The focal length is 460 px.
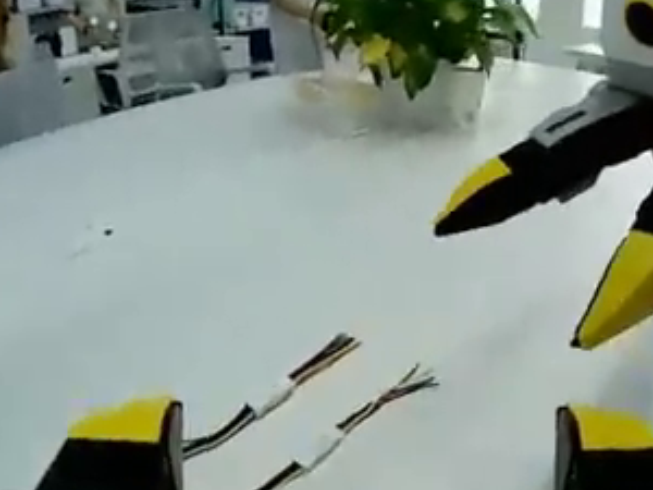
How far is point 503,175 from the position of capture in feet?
0.605

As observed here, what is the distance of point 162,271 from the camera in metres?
0.407

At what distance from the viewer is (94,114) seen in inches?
104.05

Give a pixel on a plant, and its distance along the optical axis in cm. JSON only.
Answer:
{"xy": [421, 18], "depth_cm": 66.4}

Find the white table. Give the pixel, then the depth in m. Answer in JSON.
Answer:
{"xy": [14, 286], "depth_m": 0.376}

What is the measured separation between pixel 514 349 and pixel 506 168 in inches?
6.71

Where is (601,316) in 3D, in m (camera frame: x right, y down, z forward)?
(0.087, 0.025, 0.127)

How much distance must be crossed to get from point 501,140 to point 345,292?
0.496m

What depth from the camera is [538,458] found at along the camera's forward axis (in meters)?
0.222

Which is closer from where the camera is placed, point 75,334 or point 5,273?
point 75,334

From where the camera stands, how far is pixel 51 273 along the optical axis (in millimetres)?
400

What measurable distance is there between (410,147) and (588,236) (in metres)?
0.337

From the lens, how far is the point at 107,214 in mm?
511

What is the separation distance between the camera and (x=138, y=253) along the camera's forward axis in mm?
433

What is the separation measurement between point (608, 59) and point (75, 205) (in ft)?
1.938

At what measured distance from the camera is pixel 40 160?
713mm

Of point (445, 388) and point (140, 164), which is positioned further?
point (140, 164)

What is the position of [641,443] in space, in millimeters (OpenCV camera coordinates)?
(68, 47, 78)

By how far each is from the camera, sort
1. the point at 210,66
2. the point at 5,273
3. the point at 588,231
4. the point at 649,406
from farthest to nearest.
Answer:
the point at 210,66
the point at 588,231
the point at 5,273
the point at 649,406
